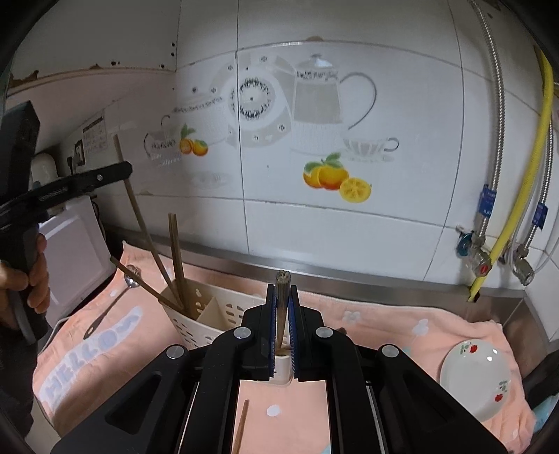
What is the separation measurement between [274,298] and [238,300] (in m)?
0.193

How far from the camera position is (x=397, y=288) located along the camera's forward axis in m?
0.316

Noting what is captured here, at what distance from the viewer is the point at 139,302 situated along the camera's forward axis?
16.77 inches

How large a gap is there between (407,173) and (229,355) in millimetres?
298

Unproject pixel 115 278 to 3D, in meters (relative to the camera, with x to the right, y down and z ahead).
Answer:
(-0.466, 0.116, 0.476)

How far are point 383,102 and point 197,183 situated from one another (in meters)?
0.328

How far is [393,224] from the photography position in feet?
0.956

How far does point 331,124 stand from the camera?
25.2cm

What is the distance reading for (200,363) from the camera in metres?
0.065

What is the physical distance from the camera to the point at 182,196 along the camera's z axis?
390 mm

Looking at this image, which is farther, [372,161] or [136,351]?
[136,351]

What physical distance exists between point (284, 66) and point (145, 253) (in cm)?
49.5

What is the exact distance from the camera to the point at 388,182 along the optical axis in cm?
26.5

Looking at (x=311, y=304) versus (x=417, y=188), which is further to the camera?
(x=311, y=304)

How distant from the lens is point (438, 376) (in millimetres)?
243

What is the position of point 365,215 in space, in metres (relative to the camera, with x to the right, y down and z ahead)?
(0.130, -0.032, 0.301)

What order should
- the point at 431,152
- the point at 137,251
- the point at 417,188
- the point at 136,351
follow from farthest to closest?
the point at 137,251, the point at 136,351, the point at 417,188, the point at 431,152

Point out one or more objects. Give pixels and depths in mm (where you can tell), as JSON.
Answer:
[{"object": "flowered plate", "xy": [475, 381]}, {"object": "spoon", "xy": [115, 300], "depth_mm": 420}, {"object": "tiled wall", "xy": [349, 227], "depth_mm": 319}, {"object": "pink towel", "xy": [105, 335], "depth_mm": 325}]
